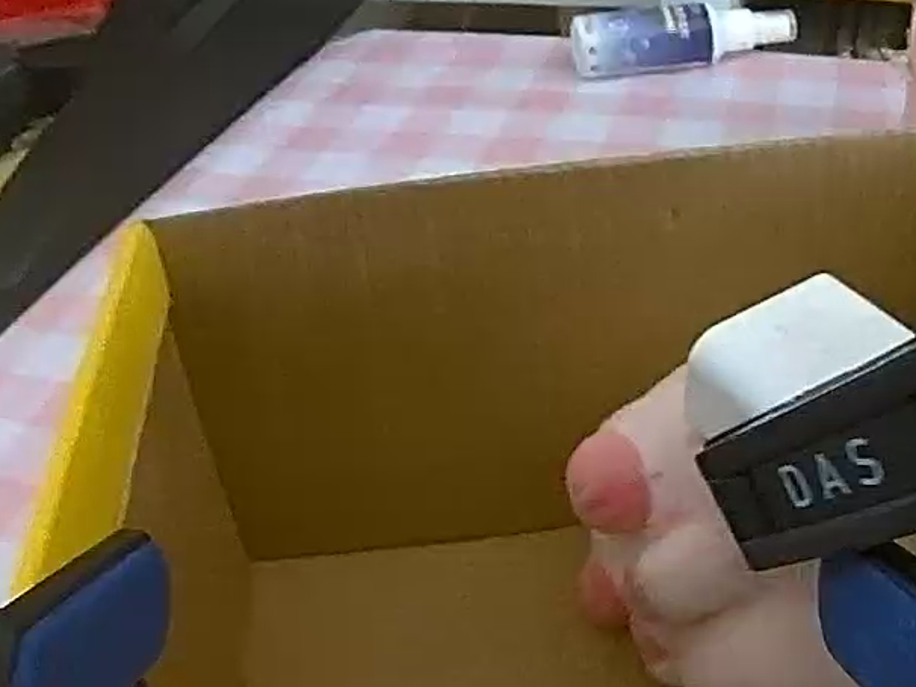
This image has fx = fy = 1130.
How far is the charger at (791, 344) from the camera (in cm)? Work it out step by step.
Actual size ≈ 4.2 cm
Endpoints: (685, 398), (874, 303)
Size in pixels = √((874 − 685)² + (398 − 303)²) = 212 px
Distance = focal length × actual size ÷ size in pixels = 1130 × 4.2 ÷ 212 = 22.4 cm
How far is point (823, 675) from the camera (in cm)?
20.9
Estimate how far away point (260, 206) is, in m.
0.255
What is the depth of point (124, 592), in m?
0.120
